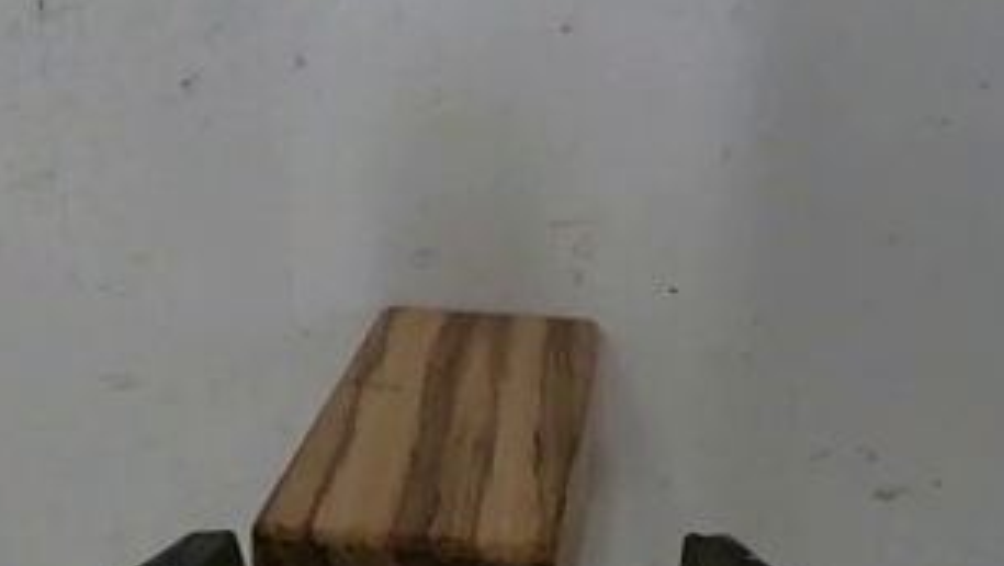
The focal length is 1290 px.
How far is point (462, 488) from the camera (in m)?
0.13
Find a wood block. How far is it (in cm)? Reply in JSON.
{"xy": [416, 538], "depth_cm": 12.0}
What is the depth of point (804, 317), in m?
0.17
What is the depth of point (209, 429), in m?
0.18
